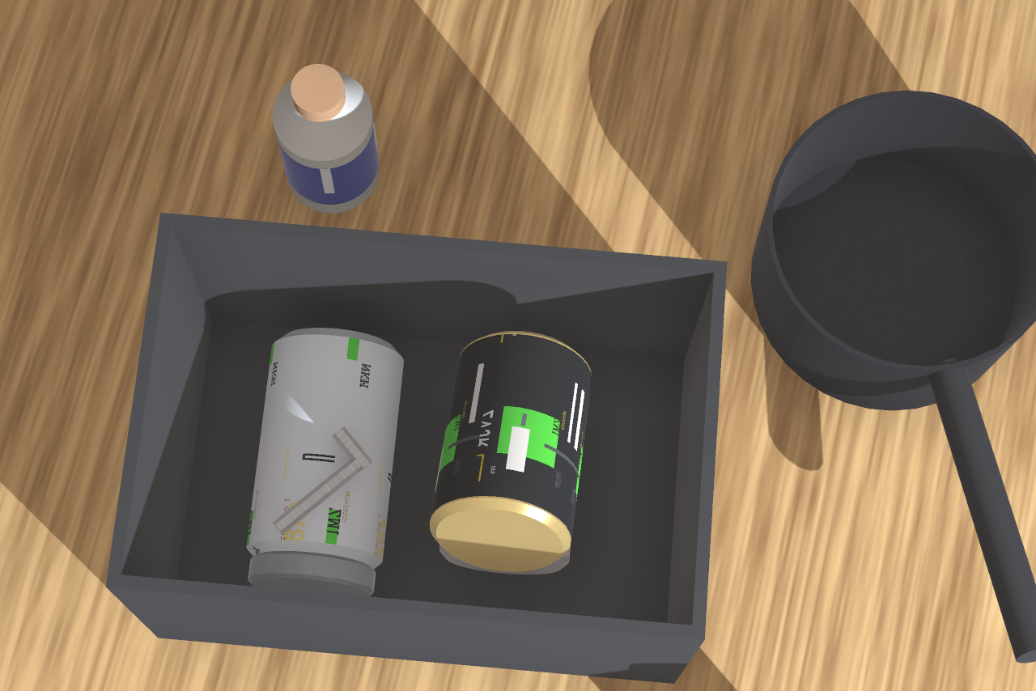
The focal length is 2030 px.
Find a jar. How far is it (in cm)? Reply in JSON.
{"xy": [306, 454], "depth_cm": 112.7}
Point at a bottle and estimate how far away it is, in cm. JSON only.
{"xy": [327, 139], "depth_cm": 116.1}
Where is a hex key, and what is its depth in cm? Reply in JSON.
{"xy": [329, 483], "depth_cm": 111.6}
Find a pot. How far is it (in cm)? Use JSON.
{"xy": [910, 283], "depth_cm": 124.1}
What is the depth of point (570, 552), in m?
1.190
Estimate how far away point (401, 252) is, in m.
1.078
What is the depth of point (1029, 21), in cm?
129.7
